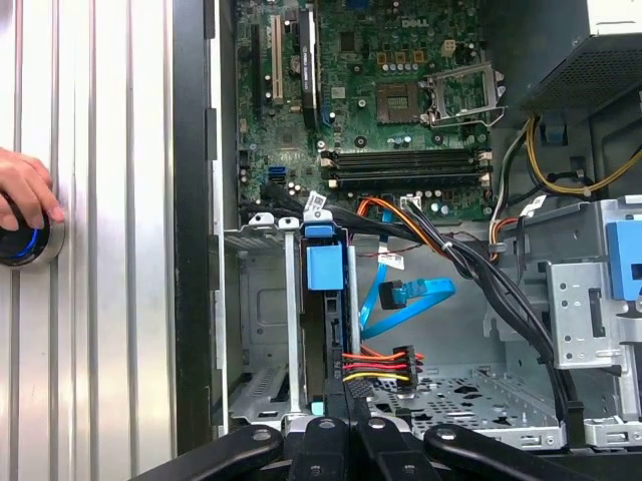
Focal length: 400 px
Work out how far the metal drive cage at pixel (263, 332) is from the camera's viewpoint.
~388 millimeters
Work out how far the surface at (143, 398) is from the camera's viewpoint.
~389 millimeters
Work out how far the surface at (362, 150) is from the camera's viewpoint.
~388 millimeters
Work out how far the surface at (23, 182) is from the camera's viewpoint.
~361 millimeters
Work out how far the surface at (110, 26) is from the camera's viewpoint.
~425 millimeters
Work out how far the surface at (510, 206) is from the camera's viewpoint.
~388 millimeters
